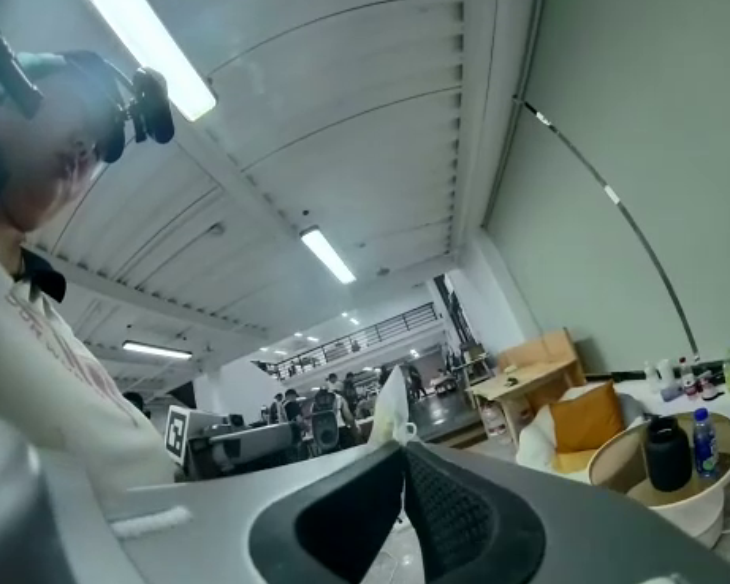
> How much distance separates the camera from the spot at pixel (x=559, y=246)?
Seen from the camera, the spot at pixel (x=559, y=246) lies at a depth of 1.583 meters.
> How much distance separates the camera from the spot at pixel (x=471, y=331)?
Seen from the camera, the spot at pixel (x=471, y=331) lies at a depth of 4.274 meters.
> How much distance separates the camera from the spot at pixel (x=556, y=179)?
Seen from the camera, the spot at pixel (x=556, y=179) lies at a depth of 1.363 meters.
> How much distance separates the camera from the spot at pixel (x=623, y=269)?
Seen from the camera, the spot at pixel (x=623, y=269) lies at a depth of 0.987 meters.
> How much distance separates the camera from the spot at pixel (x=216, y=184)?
Seen from the camera, the spot at pixel (x=216, y=184) lies at a depth of 1.801 meters.
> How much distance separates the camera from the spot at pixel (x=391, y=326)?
Seen from the camera, the spot at pixel (x=391, y=326) lies at a depth of 4.681 meters.
